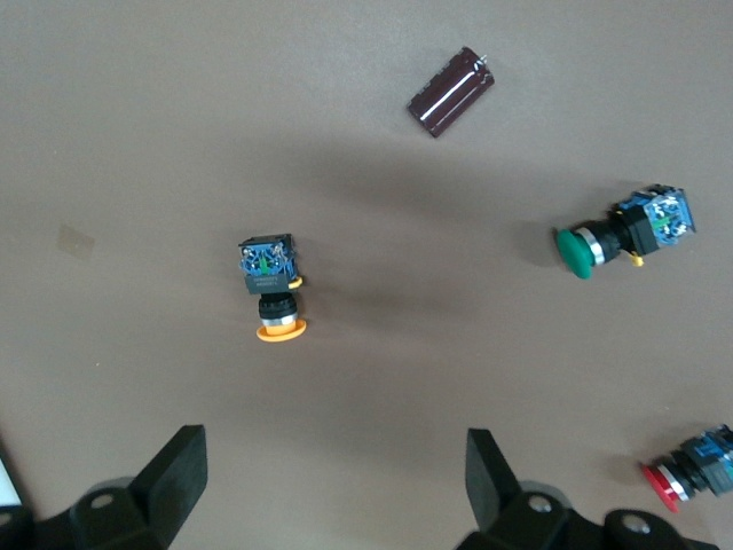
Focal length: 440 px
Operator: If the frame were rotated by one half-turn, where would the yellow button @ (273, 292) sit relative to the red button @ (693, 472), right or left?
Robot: right
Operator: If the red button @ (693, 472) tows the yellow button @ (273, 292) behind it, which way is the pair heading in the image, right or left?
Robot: right
